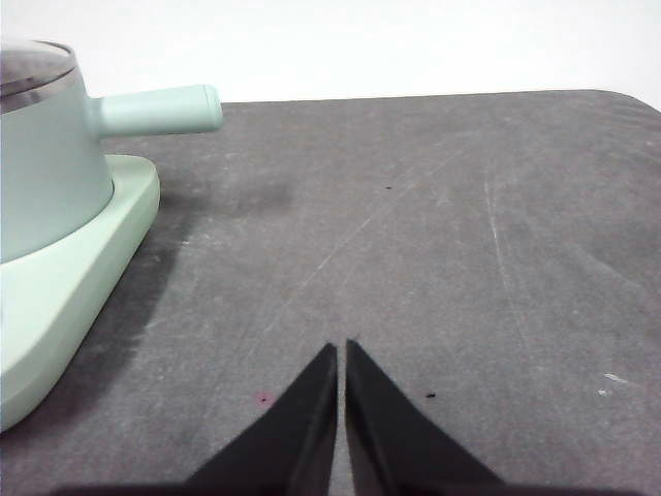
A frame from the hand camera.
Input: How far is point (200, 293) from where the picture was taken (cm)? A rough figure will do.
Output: 33 cm.
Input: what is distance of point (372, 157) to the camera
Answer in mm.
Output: 514 mm.
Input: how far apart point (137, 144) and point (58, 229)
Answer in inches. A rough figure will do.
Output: 12 in.
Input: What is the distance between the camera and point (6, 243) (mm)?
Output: 262 mm.
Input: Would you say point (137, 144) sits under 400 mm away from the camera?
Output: No.
